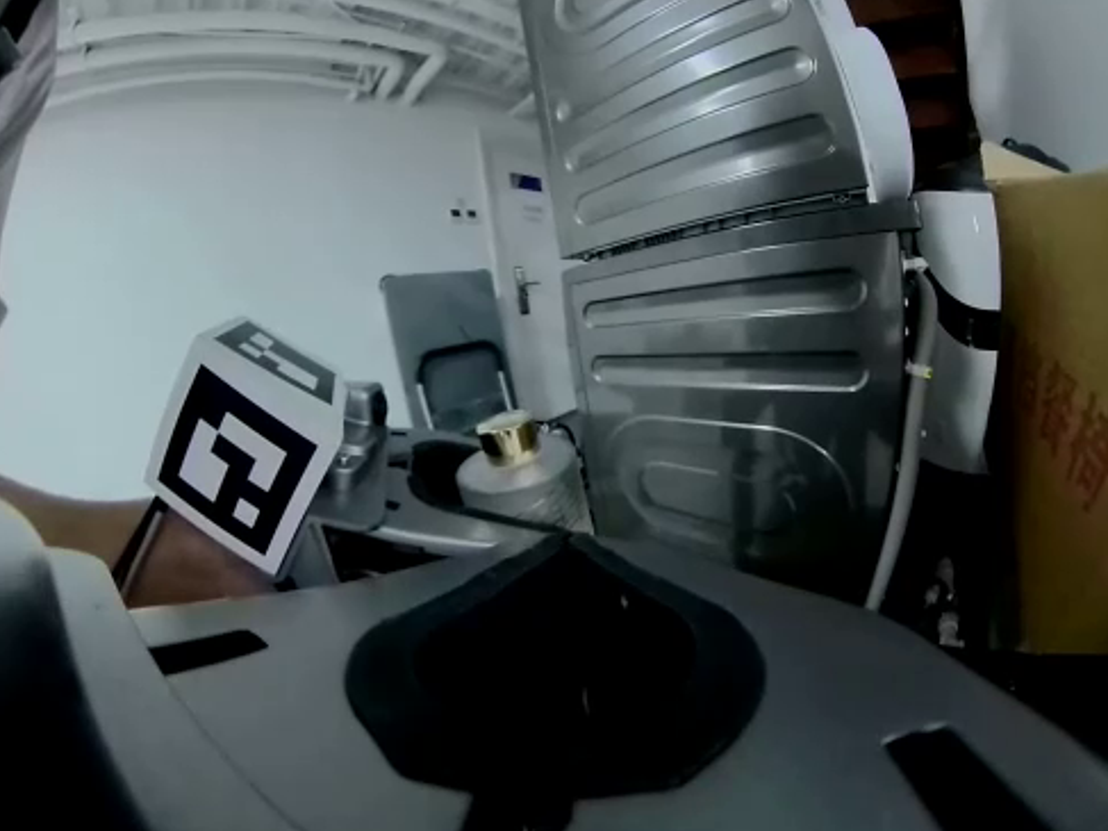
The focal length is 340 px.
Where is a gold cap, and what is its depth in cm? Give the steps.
Position in the image: (508, 435)
Endpoints: (484, 447), (536, 430)
Size in the image = sqrt((536 - 484)^2 + (447 - 430)^2) = 55 px
Physical size ≈ 2.7 cm
Depth = focal length * physical size / size in the image = 340 * 2.7 / 55 = 16.7 cm
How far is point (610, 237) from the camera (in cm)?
50.4
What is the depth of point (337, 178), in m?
1.449
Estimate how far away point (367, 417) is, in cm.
15.0
